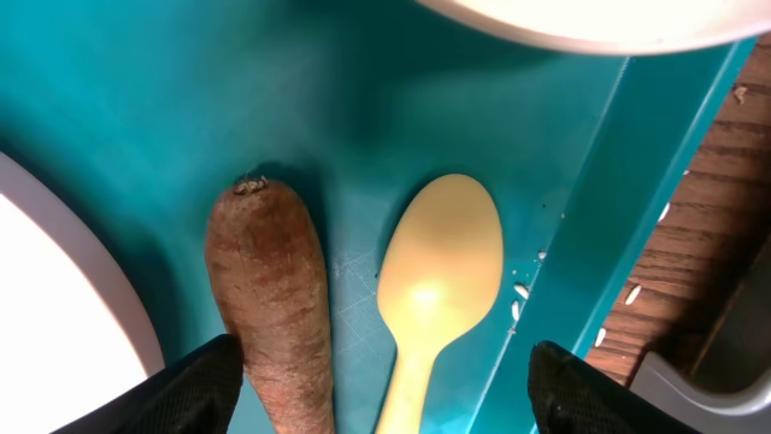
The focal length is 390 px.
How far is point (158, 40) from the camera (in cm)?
8.8
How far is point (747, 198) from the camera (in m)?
0.113
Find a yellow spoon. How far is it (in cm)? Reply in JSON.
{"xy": [442, 263], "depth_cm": 10.4}
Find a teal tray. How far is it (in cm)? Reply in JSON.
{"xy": [349, 97], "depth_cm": 9.5}
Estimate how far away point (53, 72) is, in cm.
9.0
